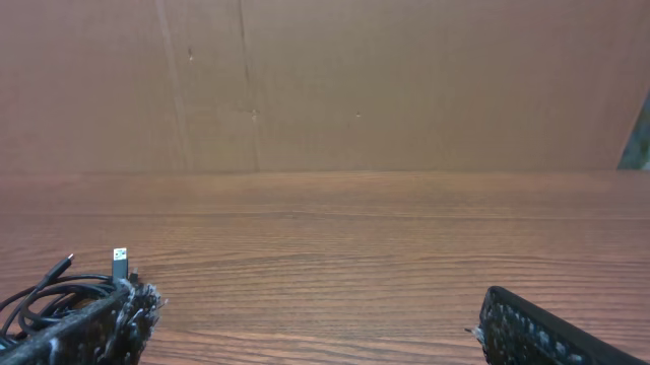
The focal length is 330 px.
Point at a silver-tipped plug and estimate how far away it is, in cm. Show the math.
Location: (120, 261)
Edge pixels: (119, 249), (120, 278)
Size in pixels = sqrt((120 - 119)^2 + (278 - 249)^2) = 29 px
Physical size: about 3.2 cm
Depth = focal length * physical size / size in pixels = 330 * 3.2 / 29 = 36.4 cm
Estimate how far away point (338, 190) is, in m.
0.564
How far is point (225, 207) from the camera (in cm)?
52.7
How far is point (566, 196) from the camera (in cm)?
50.6
